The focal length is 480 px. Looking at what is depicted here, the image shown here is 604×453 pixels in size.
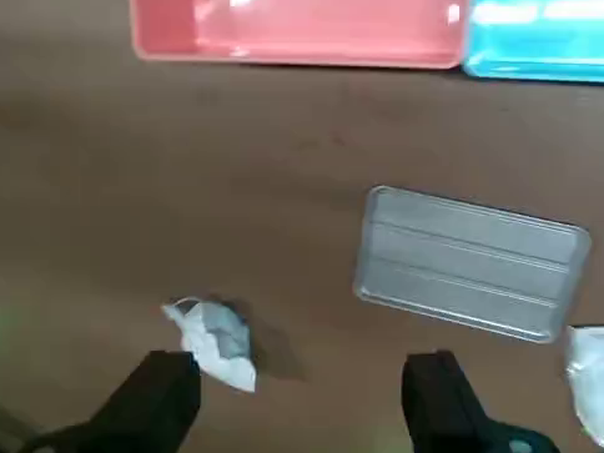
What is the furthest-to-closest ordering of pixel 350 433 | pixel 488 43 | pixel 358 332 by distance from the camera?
1. pixel 350 433
2. pixel 358 332
3. pixel 488 43

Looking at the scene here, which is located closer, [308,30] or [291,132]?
[308,30]

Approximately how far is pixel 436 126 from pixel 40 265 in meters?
0.650

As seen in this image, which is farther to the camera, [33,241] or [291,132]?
[33,241]

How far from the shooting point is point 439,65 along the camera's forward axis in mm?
393

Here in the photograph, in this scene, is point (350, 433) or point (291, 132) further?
point (350, 433)

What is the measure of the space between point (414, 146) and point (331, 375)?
33.3cm

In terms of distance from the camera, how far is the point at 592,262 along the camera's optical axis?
49.3 centimetres

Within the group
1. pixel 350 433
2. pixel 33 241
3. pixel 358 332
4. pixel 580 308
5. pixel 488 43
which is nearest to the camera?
pixel 488 43

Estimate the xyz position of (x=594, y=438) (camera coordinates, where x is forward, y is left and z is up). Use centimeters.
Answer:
(52.7, -33.0, -23.9)

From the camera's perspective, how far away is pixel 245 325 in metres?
0.684

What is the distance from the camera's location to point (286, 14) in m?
0.524

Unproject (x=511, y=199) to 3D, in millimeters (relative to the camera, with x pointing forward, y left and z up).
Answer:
(503, -224, 30)

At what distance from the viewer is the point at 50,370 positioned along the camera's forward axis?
87.0 cm

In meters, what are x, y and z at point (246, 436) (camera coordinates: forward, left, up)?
(0.757, 0.084, -0.322)

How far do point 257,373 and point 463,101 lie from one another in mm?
467

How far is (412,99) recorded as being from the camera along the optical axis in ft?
1.662

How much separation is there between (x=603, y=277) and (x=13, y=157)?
31.68 inches

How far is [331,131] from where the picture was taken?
55.1 centimetres

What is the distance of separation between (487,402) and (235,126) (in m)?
0.462

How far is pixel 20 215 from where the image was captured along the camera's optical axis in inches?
30.42

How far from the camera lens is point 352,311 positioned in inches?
24.30

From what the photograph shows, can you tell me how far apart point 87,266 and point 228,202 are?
28.0 centimetres
